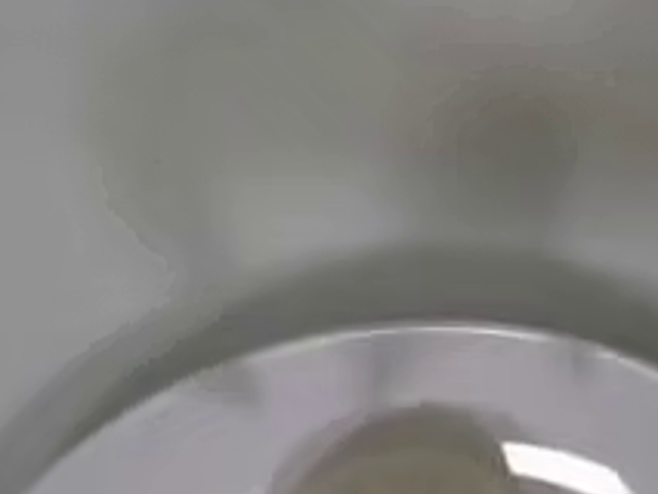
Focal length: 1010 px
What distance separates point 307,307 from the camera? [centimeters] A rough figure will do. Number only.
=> 30
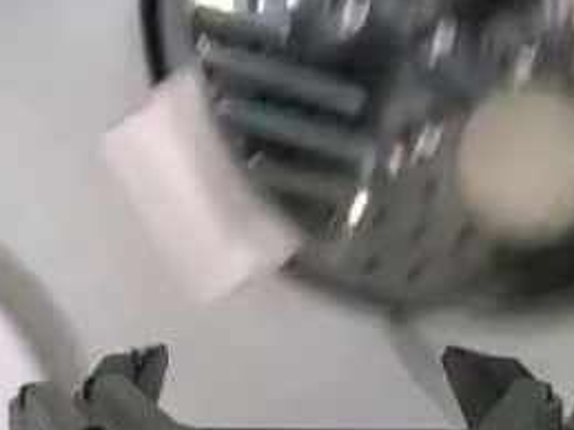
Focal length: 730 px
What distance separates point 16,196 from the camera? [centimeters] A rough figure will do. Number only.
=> 44
